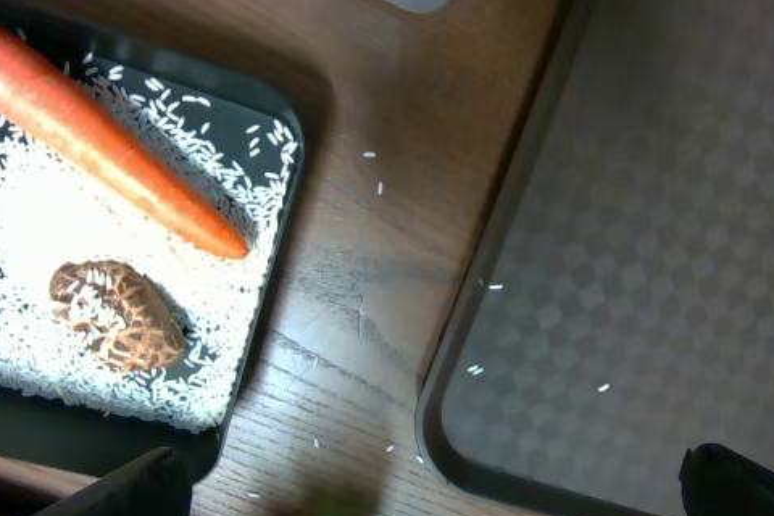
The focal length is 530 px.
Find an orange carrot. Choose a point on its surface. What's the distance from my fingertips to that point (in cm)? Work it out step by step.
Where the fingertips would meet: at (432, 473), depth ~ 9.5 cm
Orange carrot: at (8, 76), depth ~ 20.7 cm
Ahead = object depth - fingertip depth = 20.7 - 9.5 = 11.2 cm
Right of the fingertips ~ -17.0 cm
Down from the fingertips ~ -11.8 cm
Straight-line distance = sqrt(ahead**2 + right**2 + down**2) = sqrt(11.2**2 + (-17.0)**2 + (-11.8)**2) = 23.5 cm
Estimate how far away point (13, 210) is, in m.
0.239
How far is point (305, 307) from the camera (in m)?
0.267
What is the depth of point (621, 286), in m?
0.282
